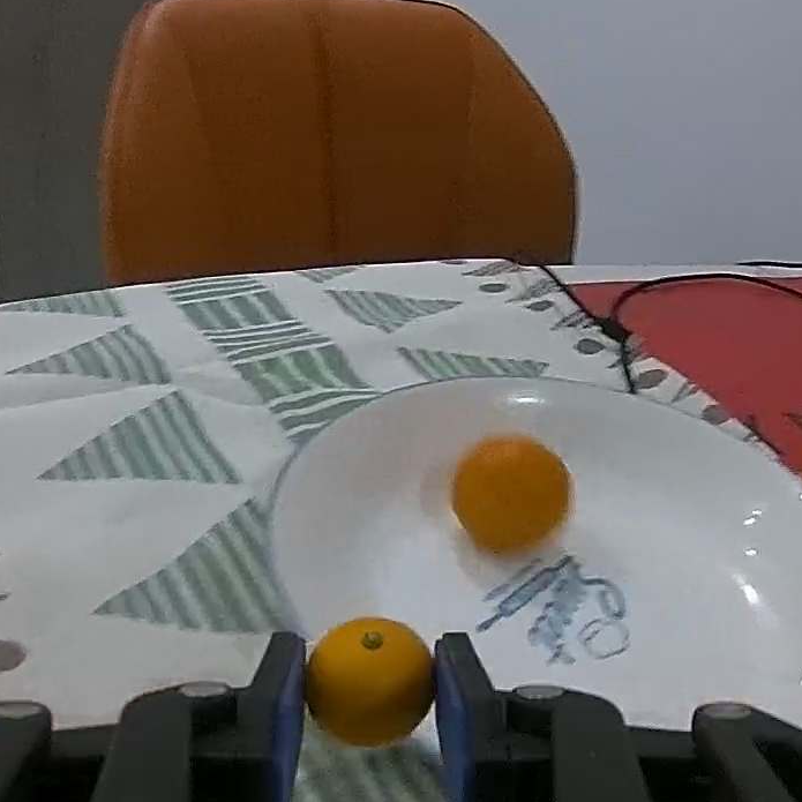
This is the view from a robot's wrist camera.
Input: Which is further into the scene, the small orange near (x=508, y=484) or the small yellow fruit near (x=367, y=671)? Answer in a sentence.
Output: The small orange is the more distant one.
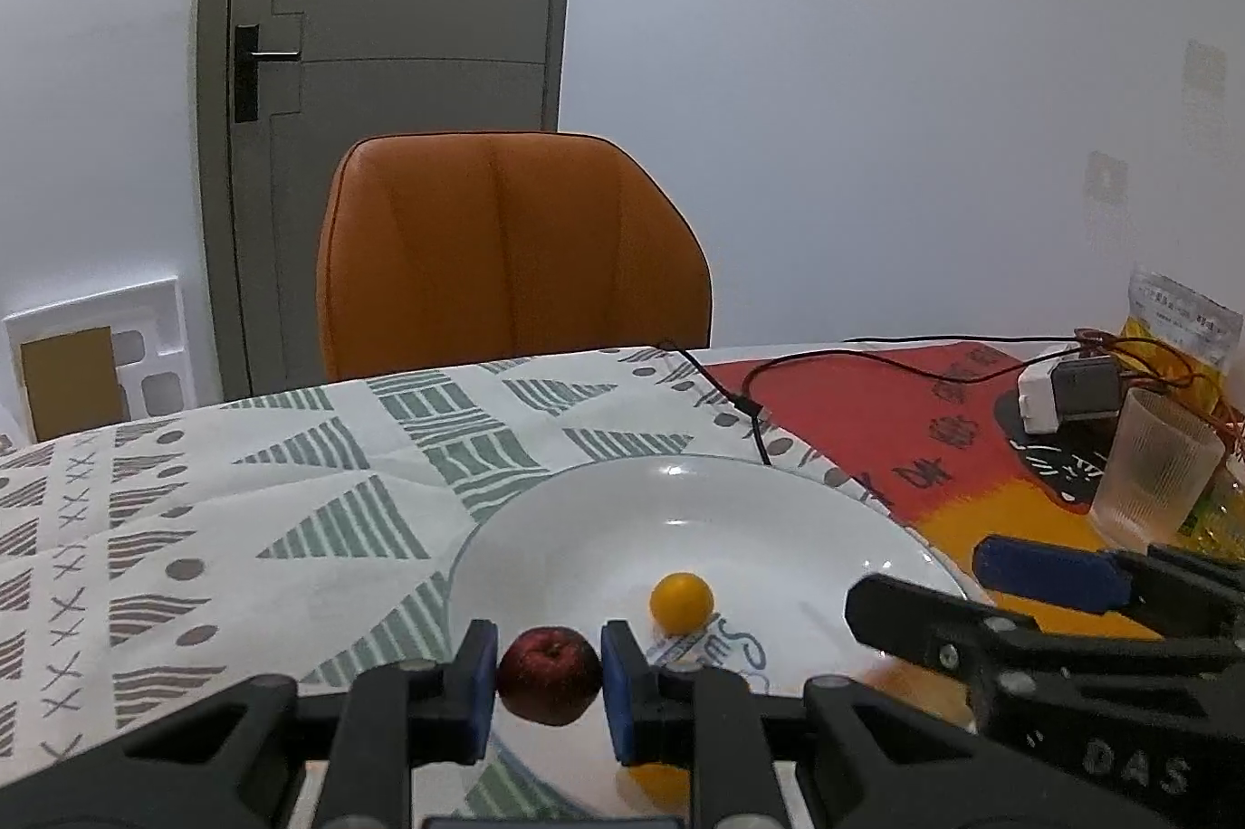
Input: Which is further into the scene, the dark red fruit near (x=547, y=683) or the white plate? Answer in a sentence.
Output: The white plate is the more distant one.
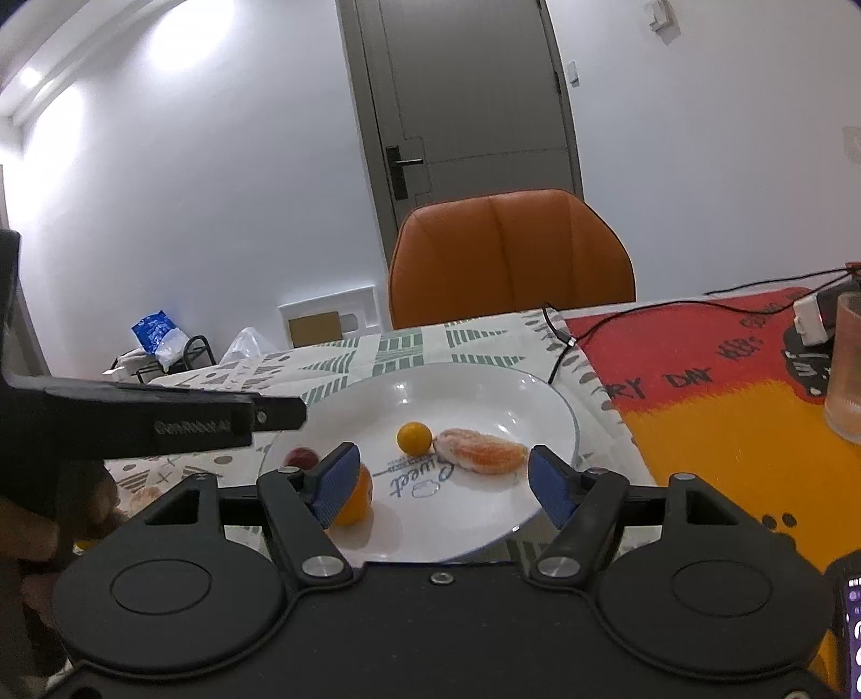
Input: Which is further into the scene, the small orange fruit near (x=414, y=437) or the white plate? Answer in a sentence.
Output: The small orange fruit is the more distant one.
